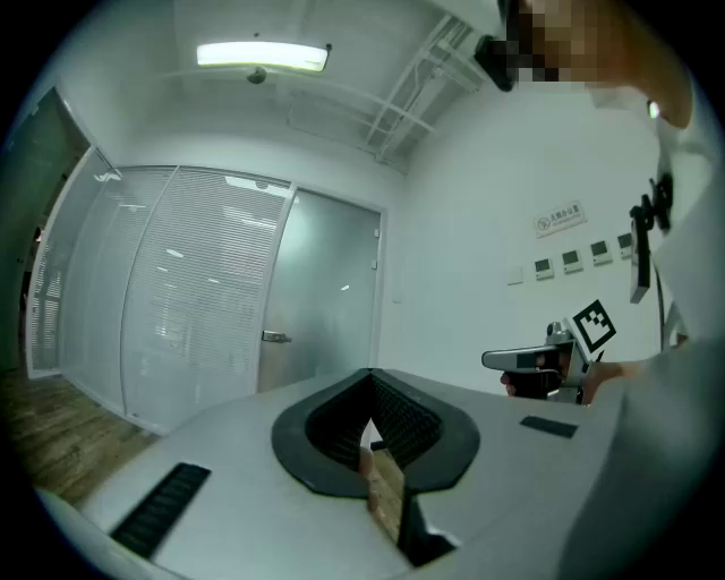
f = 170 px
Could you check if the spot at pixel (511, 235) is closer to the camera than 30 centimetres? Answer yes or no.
No
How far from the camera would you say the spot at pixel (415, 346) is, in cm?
118.2 centimetres
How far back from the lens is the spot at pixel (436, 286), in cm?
112.2 centimetres
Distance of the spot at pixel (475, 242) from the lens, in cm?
89.6 centimetres
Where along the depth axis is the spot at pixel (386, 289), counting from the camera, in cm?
146.1 centimetres
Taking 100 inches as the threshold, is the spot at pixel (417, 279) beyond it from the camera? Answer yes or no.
No
